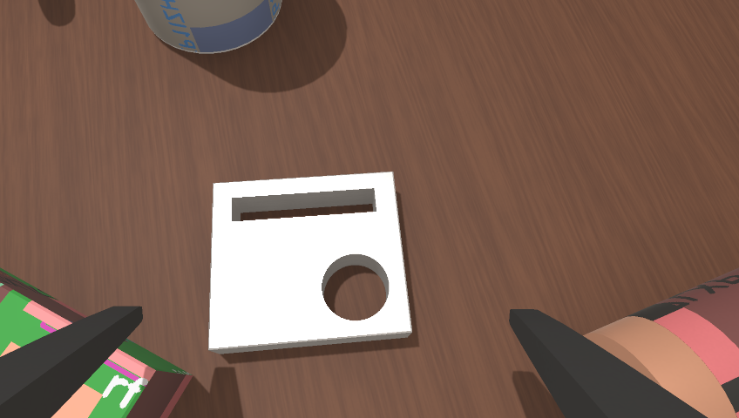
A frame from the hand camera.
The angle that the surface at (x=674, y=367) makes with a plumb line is 66 degrees.
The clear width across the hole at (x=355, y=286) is 2.4 centimeters.
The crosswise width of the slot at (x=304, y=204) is 1.0 centimeters.
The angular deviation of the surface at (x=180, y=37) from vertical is 0 degrees.
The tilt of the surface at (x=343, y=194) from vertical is 1 degree.
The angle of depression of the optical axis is 69 degrees.
